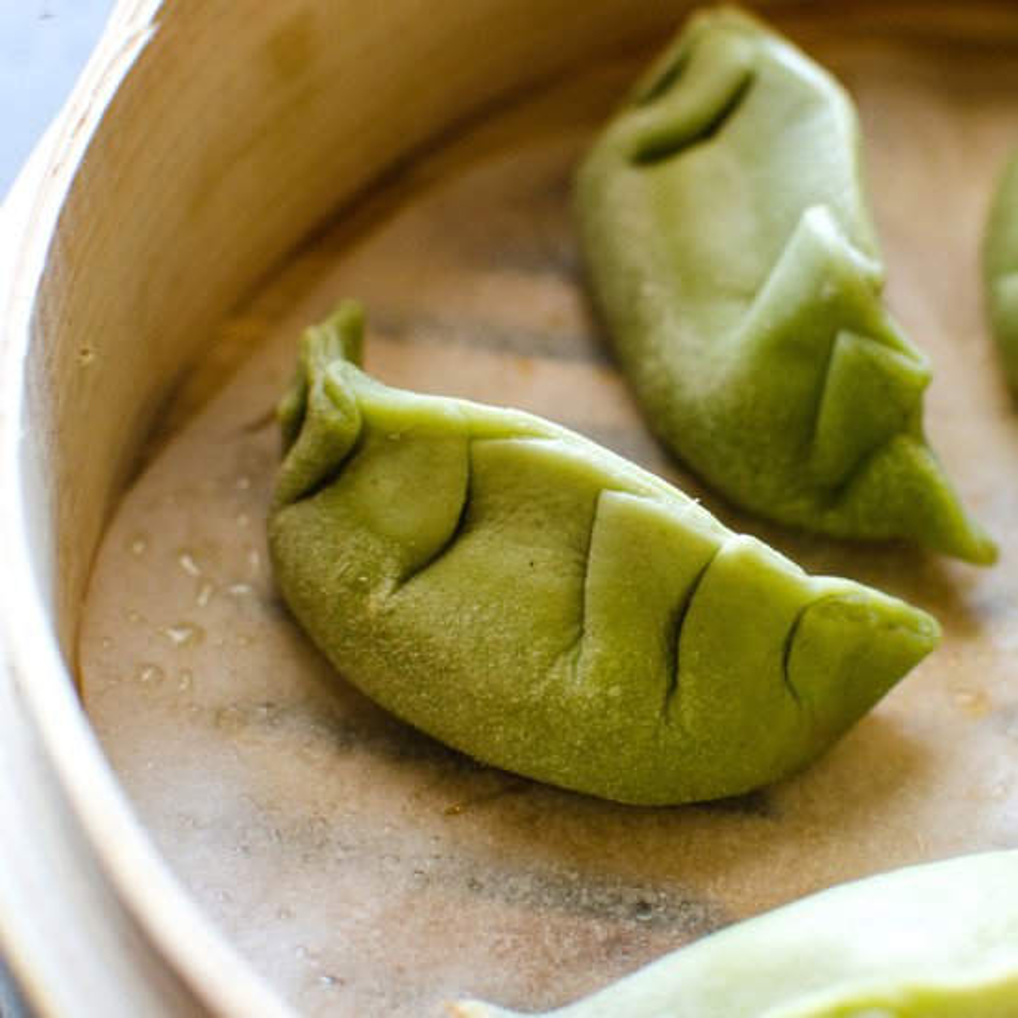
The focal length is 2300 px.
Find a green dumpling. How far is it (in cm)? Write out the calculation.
Position in the image: (558, 595)
Edges: (280, 472), (852, 722)
Span in the image = sqrt((852 - 280)^2 + (722 - 472)^2) = 624 px
Real span ≈ 7.2 cm
Depth = focal length * real span / span in the image = 2300 * 7.2 / 624 = 26.5 cm
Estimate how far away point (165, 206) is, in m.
0.287
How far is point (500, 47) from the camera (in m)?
0.343
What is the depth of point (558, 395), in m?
0.320
